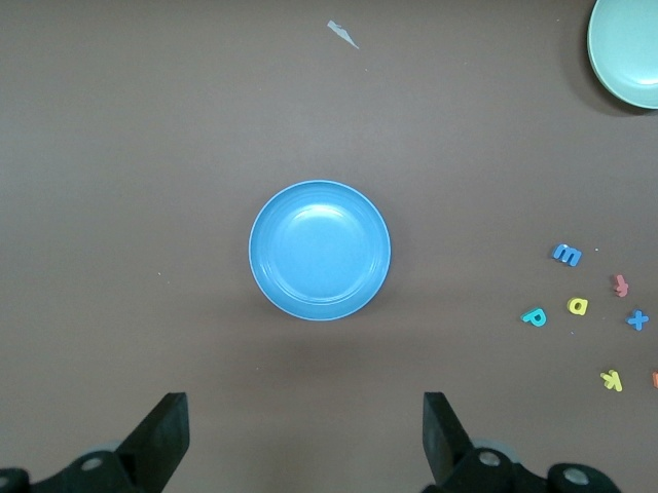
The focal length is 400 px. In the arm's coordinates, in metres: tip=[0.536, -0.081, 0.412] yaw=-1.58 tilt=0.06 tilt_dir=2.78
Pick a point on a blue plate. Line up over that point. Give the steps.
Blue plate: at (319, 241)
Spot straight below the gripper: (331, 252)
Gap right in the image ≈ -0.017 m
Gap up in the image ≈ 0.016 m
Image right, in the arm's axes = (cos(yaw), sin(yaw)) = (cos(-1.58), sin(-1.58)) = (-0.009, -1.000)
Image up, in the arm's axes = (-sin(yaw), cos(yaw)) = (1.000, -0.009)
Move = gap right * image right + gap up * image up = -0.017 * (-0.009, -1.000) + 0.016 * (1.000, -0.009) = (0.016, 0.017) m
Goal = tip + move = (0.536, -0.081) + (0.016, 0.017) = (0.552, -0.064) m
Distance to move = sqrt(0.016^2 + 0.017^2) = 0.023 m
Already lined up (within 0.02 m)? 0.023 >= 0.02, so no
